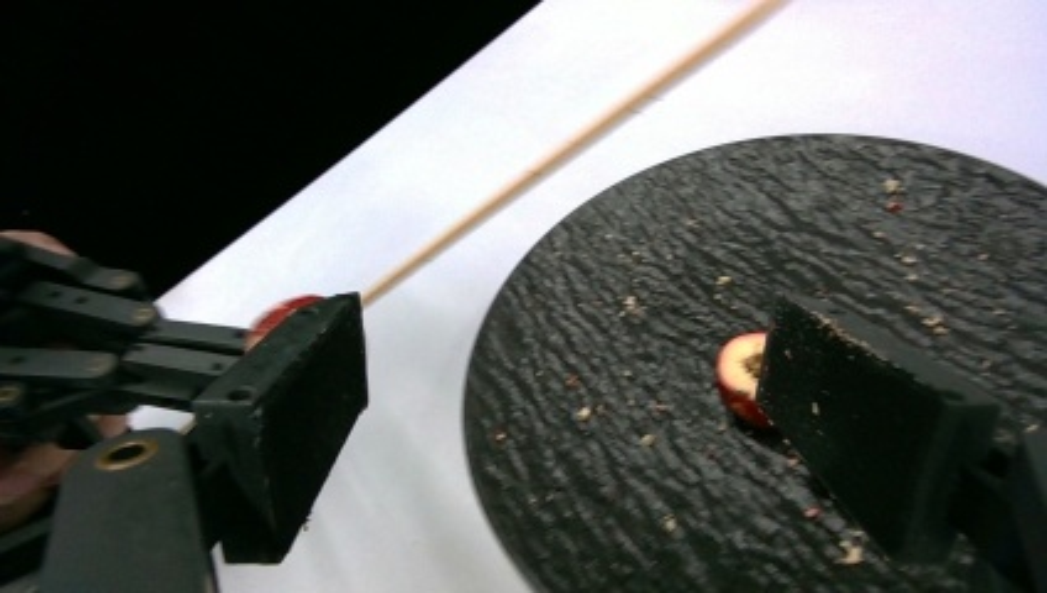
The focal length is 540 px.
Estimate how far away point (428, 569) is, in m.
0.20
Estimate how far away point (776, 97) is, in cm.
29.0
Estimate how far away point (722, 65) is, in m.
0.33
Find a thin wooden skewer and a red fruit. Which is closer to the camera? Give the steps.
Thin wooden skewer: pixel (621, 109), depth ≈ 34.9 cm
Red fruit: pixel (739, 361), depth ≈ 16.9 cm
Comparison: 16.9 < 34.9
Closer to the camera: red fruit
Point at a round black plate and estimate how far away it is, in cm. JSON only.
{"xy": [645, 497], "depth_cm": 16.9}
